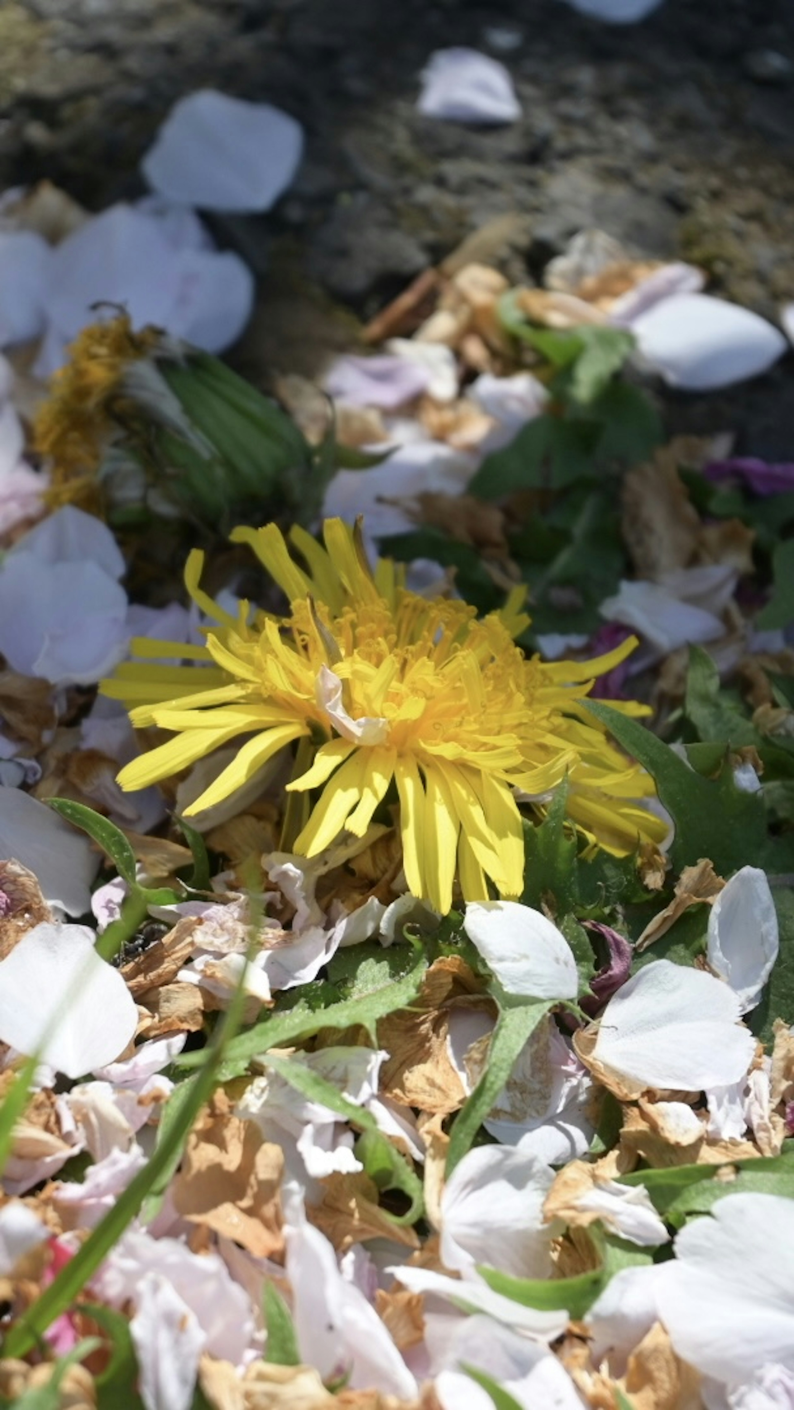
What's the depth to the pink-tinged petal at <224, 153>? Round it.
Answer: approximately 0.22 metres
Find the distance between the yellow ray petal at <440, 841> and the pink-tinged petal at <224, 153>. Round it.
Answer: approximately 0.10 metres
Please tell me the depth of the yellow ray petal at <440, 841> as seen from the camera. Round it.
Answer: approximately 0.15 metres
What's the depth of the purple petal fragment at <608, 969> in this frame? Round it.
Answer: approximately 0.16 metres
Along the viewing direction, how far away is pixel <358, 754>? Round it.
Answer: approximately 0.15 metres
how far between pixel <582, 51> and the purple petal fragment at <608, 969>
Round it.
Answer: approximately 0.13 metres
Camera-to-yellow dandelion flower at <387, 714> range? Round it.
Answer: approximately 0.15 metres
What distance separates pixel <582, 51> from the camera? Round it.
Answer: approximately 0.24 metres
